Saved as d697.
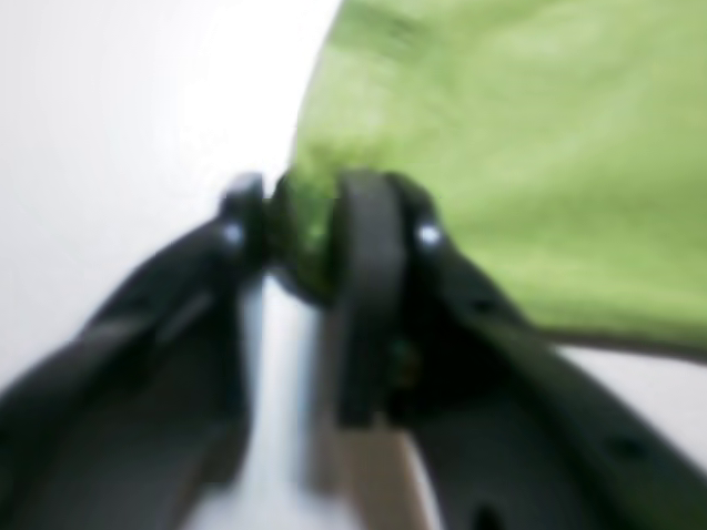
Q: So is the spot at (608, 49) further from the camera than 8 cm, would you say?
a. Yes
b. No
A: a
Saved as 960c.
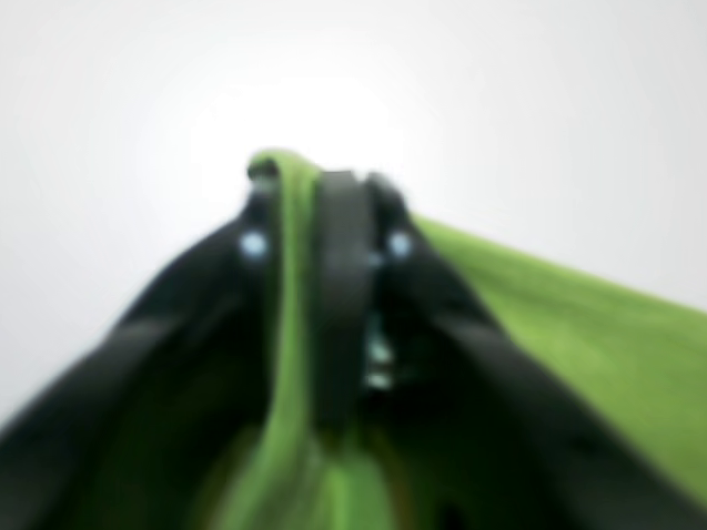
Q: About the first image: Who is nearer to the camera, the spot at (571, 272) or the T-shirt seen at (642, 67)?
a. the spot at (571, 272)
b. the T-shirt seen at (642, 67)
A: a
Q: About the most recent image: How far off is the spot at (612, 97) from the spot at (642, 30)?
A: 1.9 cm
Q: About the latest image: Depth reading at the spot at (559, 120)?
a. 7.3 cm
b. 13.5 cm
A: b
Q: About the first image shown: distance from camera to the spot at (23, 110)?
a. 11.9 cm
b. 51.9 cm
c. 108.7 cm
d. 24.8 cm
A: a
